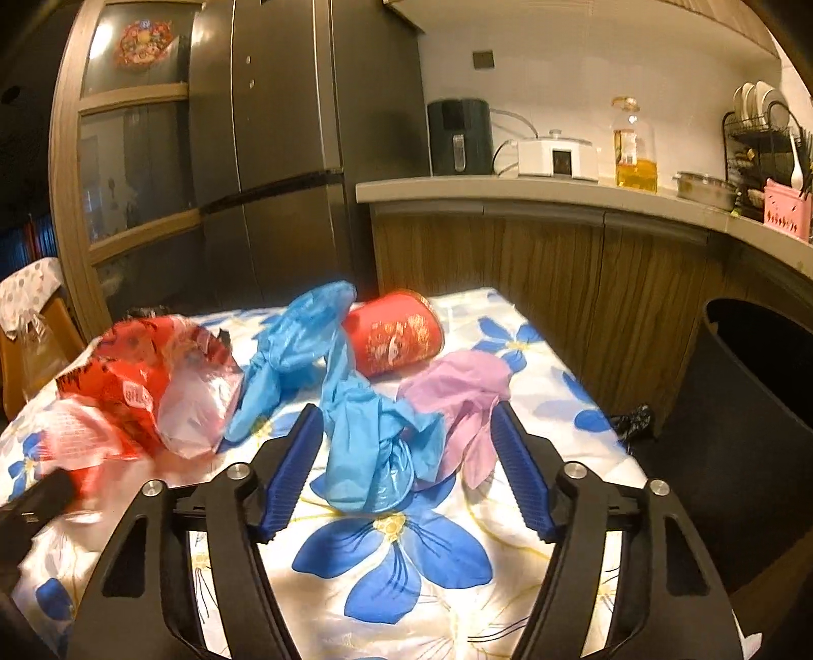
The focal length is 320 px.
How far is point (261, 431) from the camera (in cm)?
18.8
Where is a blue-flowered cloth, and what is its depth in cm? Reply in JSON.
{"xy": [441, 576], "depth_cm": 10.6}
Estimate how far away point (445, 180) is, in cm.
68.4
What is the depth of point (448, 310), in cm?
38.9
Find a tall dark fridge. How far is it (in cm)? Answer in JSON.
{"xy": [306, 95], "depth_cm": 59.2}
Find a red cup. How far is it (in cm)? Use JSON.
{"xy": [394, 331], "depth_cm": 23.9}
